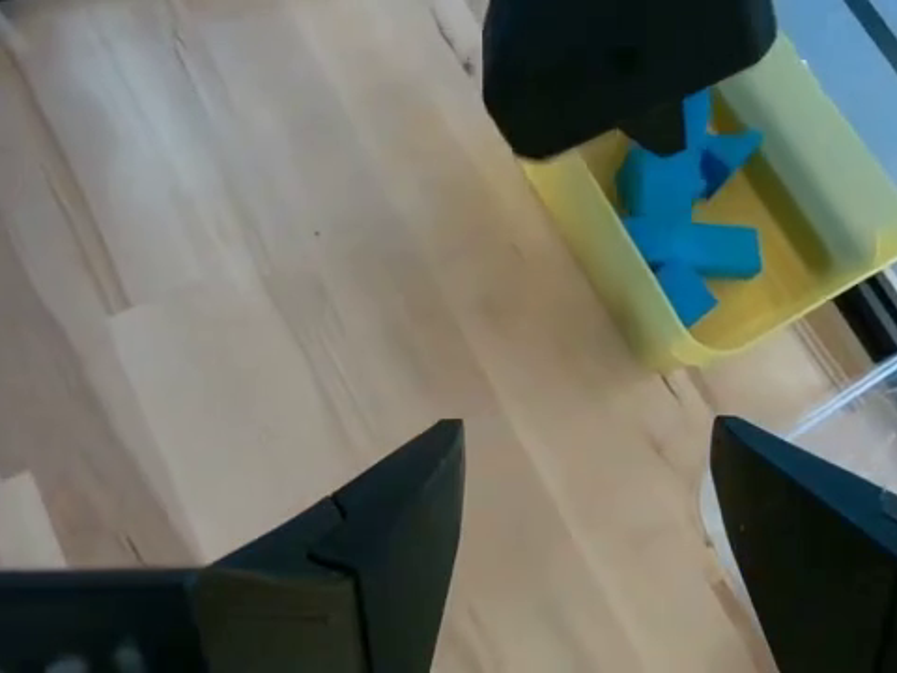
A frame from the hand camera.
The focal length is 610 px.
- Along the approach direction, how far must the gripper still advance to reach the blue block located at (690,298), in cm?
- ~18 cm
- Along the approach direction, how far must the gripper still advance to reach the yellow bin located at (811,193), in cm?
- ~22 cm
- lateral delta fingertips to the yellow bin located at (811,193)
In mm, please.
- 130 mm to the right
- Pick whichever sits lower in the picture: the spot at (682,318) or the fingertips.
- the fingertips
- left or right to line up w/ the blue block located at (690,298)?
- right
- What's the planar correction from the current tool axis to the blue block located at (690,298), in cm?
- 6 cm to the right, 3 cm down
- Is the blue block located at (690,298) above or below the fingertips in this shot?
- above
